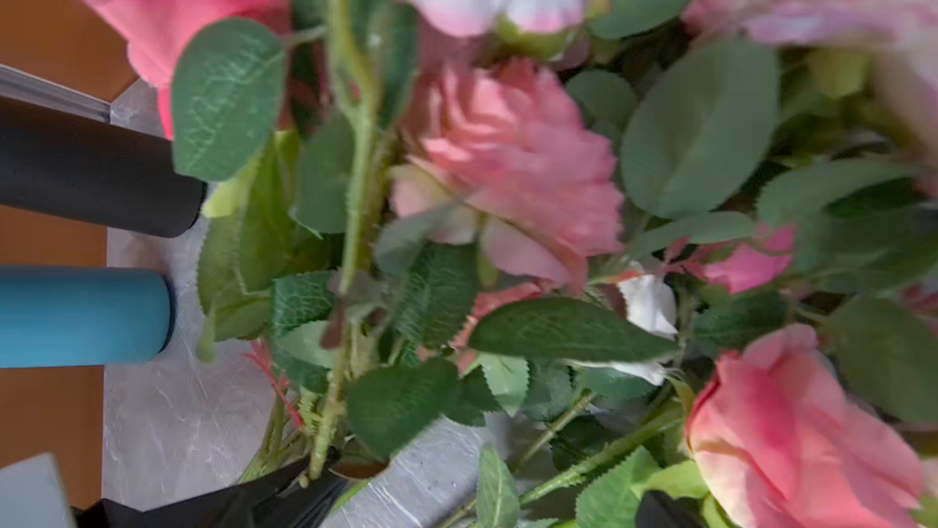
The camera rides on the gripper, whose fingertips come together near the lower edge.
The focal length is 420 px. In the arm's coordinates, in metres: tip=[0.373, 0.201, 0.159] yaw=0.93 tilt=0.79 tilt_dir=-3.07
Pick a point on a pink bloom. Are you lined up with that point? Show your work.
Pink bloom: pixel (808, 468)
Spot straight below the gripper: (596, 409)
Offset right in the picture ≈ 0.073 m
Offset up in the picture ≈ 0.004 m
Picture right, in the arm's axes = (cos(yaw), sin(yaw)) = (cos(0.93), sin(0.93)) = (0.598, 0.802)
Picture up, in the arm's axes = (-sin(yaw), cos(yaw)) = (-0.802, 0.598)
Move = offset right · picture right + offset up · picture up = 0.073 · (0.598, 0.802) + 0.004 · (-0.802, 0.598) = (0.040, 0.061) m
New position = tip + move = (0.373, 0.201) + (0.040, 0.061) = (0.413, 0.262) m
Length of the move = √(0.040² + 0.061²) = 0.073 m
Lined up (within 0.02 m)? 0.073 ≥ 0.02, so no
